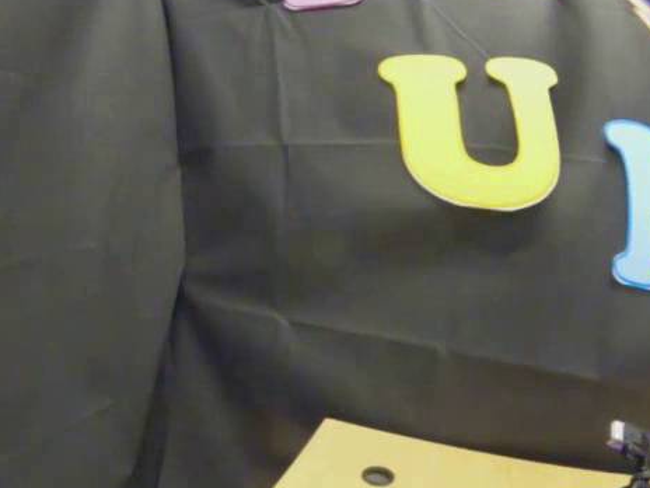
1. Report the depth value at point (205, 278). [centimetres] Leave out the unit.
109.0
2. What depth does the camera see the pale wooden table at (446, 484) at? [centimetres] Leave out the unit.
72.2
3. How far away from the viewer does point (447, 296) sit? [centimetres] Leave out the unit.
90.3
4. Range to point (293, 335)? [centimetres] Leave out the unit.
100.6
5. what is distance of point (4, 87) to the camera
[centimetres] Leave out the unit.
64.7
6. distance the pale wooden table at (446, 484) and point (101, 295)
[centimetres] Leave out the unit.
84.1
